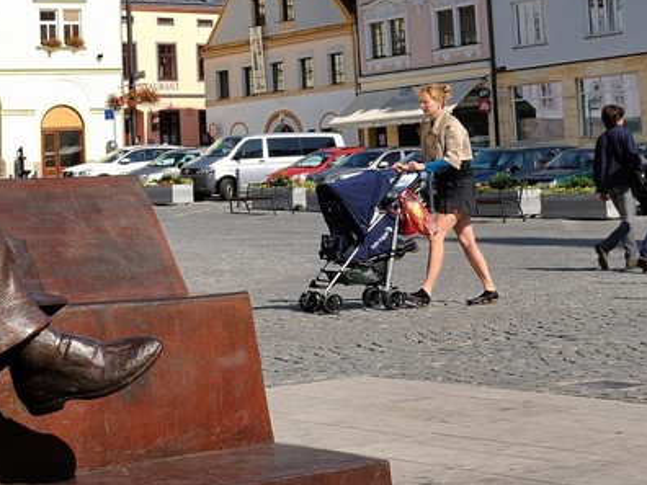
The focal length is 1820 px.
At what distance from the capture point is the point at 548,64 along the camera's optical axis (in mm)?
53967

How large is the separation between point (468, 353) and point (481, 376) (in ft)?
3.82

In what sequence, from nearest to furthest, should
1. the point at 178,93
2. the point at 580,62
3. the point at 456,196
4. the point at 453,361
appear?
the point at 453,361, the point at 456,196, the point at 580,62, the point at 178,93

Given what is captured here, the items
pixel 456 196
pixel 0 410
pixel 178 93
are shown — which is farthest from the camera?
pixel 178 93

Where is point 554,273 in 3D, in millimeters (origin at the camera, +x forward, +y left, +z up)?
(17019, -2125, -288)

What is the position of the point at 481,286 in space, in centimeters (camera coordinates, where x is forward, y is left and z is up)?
(1571, -134, -38)

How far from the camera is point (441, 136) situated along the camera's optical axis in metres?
14.3

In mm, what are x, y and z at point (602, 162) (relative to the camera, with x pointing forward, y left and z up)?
(16749, -2513, 723)

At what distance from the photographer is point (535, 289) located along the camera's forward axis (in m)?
15.1

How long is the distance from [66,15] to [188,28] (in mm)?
15856

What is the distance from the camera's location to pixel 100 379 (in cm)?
443

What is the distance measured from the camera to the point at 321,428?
24.4 ft

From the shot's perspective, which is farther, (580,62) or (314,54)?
(314,54)

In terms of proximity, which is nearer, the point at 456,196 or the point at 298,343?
the point at 298,343

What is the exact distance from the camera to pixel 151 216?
238 inches

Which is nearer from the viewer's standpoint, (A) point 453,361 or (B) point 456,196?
(A) point 453,361

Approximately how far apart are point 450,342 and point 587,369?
1.90 m

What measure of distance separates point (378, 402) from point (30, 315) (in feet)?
13.4

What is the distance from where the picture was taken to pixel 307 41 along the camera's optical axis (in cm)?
6556

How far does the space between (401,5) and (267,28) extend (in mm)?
8482

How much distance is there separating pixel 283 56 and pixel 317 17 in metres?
2.70

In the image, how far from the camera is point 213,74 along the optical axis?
71.4 meters

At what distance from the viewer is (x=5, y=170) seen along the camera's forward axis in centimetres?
6410
